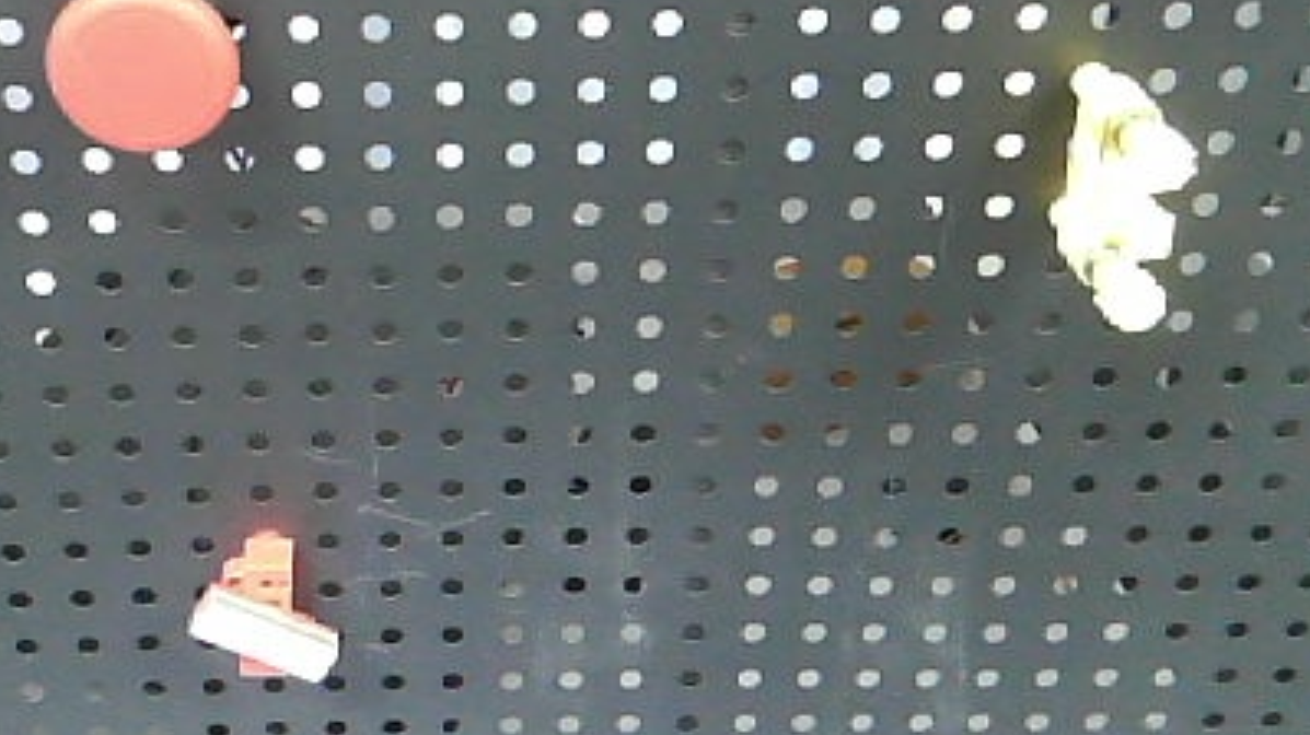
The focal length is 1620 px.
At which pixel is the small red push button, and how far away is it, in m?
(139, 63), 0.326 m
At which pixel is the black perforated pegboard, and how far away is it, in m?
(615, 165), 0.366 m
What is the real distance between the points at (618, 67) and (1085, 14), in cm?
10.3
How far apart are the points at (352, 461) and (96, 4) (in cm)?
14.0
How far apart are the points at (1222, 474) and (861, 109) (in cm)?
14.4
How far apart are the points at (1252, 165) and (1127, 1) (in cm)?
5.4
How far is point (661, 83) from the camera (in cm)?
35.7
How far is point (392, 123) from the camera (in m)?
0.361
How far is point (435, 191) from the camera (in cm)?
36.8
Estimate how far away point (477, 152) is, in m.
0.364
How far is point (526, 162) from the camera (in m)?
0.365
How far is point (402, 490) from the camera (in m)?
0.405
